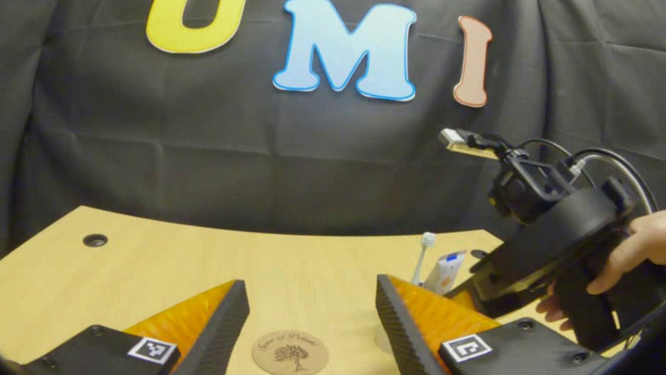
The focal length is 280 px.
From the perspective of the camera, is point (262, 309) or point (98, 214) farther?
point (98, 214)

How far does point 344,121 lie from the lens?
0.764m

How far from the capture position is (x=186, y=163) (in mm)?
706

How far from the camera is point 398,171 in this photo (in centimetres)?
83.1

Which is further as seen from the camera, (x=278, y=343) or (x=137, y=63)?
(x=137, y=63)

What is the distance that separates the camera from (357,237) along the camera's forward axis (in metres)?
0.782

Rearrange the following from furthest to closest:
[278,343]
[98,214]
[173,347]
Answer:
[98,214] → [278,343] → [173,347]

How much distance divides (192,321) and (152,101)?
0.780 metres

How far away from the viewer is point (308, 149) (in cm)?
77.1

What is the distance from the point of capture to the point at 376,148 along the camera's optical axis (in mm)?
801

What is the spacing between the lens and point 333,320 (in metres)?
0.416

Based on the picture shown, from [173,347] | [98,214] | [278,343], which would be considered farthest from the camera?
[98,214]

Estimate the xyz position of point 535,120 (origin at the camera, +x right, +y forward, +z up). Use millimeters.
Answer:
(810, 841, 265)

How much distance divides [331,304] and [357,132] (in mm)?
531

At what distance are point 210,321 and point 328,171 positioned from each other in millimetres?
717

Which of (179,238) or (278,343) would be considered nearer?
(278,343)

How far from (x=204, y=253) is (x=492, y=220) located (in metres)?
0.994

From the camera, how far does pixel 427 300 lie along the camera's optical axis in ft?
0.376

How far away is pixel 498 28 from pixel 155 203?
1.375m

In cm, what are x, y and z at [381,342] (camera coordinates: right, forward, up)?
(7.7, 34.9, -26.7)

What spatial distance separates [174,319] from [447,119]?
880mm

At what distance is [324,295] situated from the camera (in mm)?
490

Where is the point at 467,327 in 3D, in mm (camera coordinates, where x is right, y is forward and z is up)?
(53, 86, -63)
